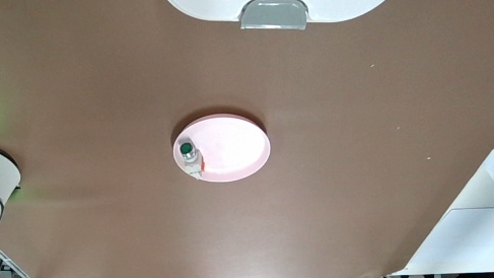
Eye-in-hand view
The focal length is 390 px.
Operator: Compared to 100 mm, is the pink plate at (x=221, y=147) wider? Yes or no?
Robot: Yes.
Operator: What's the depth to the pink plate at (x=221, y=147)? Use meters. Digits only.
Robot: 0.755
